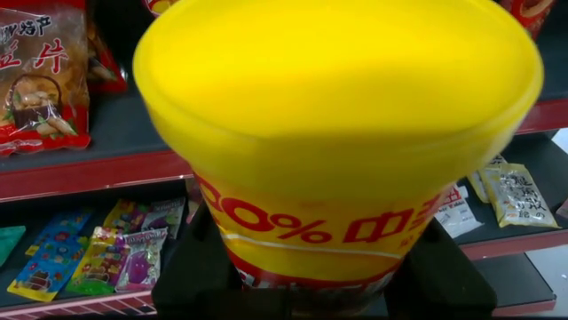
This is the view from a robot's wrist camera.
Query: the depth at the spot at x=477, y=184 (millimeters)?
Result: 775 mm
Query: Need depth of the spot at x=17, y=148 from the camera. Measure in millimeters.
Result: 380 mm
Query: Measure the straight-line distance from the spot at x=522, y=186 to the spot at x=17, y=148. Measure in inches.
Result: 41.4 in
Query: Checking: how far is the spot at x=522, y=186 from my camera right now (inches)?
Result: 29.6 in
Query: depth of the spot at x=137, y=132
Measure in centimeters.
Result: 38.7 cm
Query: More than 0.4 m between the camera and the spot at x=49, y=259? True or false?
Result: true
